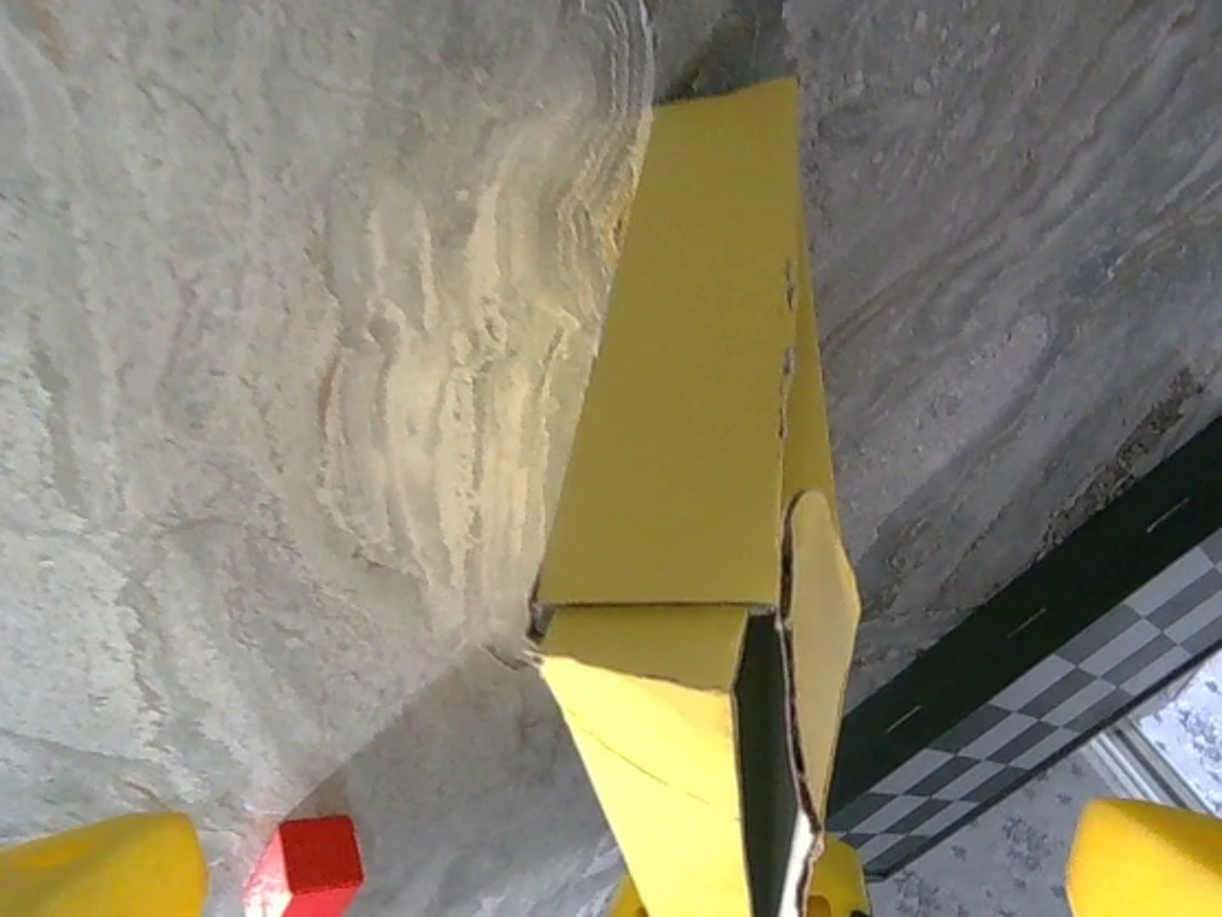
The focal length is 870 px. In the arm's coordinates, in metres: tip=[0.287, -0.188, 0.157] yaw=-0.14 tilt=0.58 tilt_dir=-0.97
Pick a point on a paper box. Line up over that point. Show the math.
Paper box: pixel (697, 605)
Going straight down, the gripper lands at: (547, 667)
Gap right in the image ≈ 0.018 m
Gap up in the image ≈ 0.007 m
Image right, in the arm's axes = (cos(yaw), sin(yaw)) = (cos(-0.14), sin(-0.14)) = (0.990, -0.140)
Image up, in the arm's axes = (-sin(yaw), cos(yaw)) = (0.140, 0.990)
Move = gap right * image right + gap up * image up = 0.018 * (0.990, -0.140) + 0.007 * (0.140, 0.990) = (0.019, 0.004) m
Goal = tip + move = (0.287, -0.188) + (0.019, 0.004) = (0.306, -0.184) m
Distance to move = sqrt(0.019^2 + 0.004^2) = 0.019 m
Lined up already (within 0.02 m)? 0.019 < 0.02, so yes
